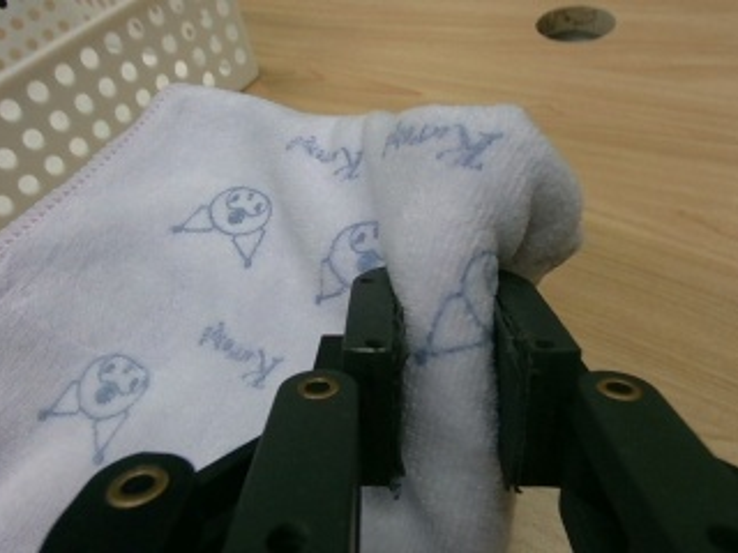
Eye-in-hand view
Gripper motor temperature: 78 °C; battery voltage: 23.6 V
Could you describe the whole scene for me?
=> A black gripper holds a fold of a soft white cloth printed with blue cartoon faces and cursive lettering. The cloth is over a light wooden surface that has a round hole near the top right. Part of a cream-coloured basket with round holes is visible at the upper left.
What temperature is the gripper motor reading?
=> The gripper motor is reading 78 °C.
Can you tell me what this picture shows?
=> A black robotic gripper is pinching a white cloth with blue drawings on it above a wooden surface.
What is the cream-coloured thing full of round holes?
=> A plastic basket
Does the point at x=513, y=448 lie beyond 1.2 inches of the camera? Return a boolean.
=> True
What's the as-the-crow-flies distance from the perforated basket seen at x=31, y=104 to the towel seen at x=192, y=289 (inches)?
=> 7
